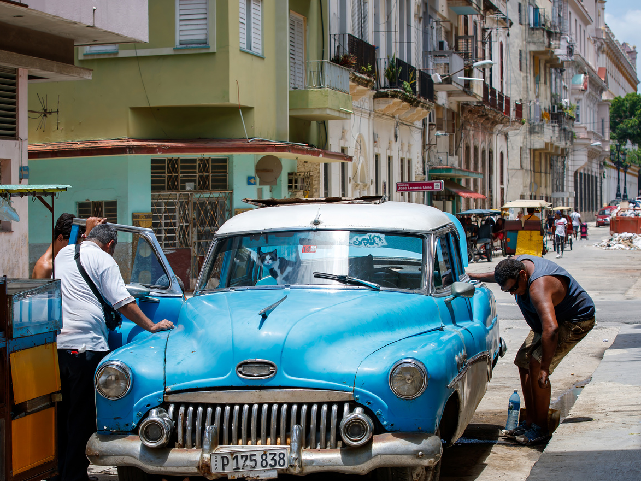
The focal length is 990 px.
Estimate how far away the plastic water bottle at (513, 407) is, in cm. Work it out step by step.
Edges: (516, 390), (510, 429)
Physical span ≈ 31.4 cm
Apparent span = √((516 - 510)² + (429 - 390)²) = 39 px
Distance from the camera = focal length × physical span / apparent span = 990 × 31.4 / 39 = 797.1 cm
